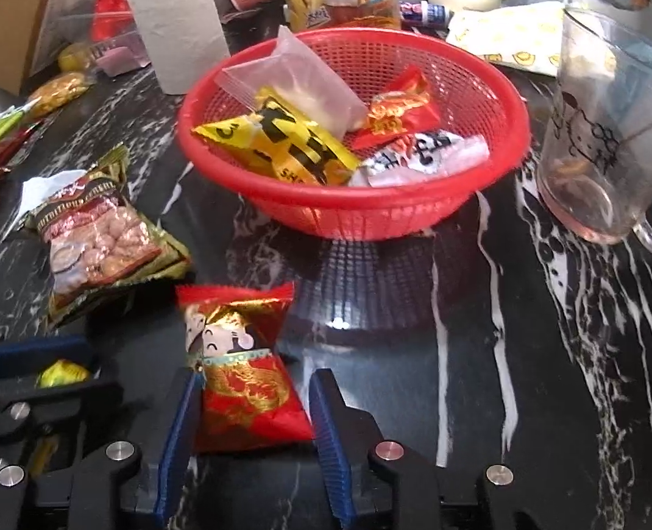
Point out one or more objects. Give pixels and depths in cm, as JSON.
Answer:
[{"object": "red basket", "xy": [354, 206], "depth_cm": 12.4}, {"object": "red packet", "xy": [245, 377], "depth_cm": 11.4}]

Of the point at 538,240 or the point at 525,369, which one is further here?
the point at 538,240

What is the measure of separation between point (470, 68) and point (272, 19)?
355mm

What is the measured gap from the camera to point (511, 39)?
27.6 centimetres

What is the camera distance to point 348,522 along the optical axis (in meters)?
0.063

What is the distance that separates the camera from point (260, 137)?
0.163m

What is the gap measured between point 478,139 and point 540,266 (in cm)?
7.0

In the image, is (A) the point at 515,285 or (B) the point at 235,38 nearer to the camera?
(A) the point at 515,285

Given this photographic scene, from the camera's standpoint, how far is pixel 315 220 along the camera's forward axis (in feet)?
0.508

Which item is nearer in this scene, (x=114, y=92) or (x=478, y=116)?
(x=478, y=116)

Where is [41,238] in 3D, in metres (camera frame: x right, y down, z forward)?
(-0.141, -0.015, 0.149)

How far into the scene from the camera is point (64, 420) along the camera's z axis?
10.1cm

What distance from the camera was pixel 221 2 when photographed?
426 millimetres

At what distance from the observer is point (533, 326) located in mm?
152

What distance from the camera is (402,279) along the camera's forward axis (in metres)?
0.172

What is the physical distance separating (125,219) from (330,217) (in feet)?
0.326

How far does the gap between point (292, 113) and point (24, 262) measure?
205 millimetres

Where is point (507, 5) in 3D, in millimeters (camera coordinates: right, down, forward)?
(239, -312, 339)
